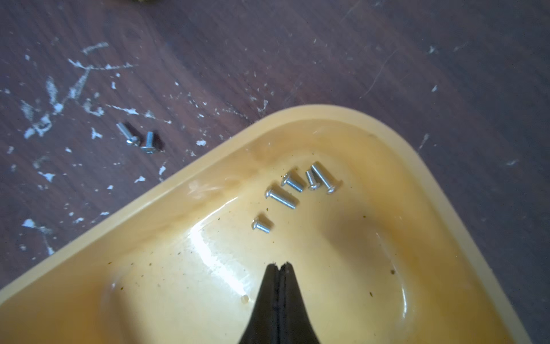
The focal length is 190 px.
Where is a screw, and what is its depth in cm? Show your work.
Location: (132, 140)
Endpoints: (116, 125), (138, 146)
Apparent span = √((138 − 116)² + (146 − 125)²) = 30 px
Physical span ≈ 2.3 cm
Depth = focal length × physical span / apparent span = 190 × 2.3 / 30 = 14.6 cm
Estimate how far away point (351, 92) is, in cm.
14.0
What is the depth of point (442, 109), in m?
0.133
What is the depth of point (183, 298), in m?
0.150
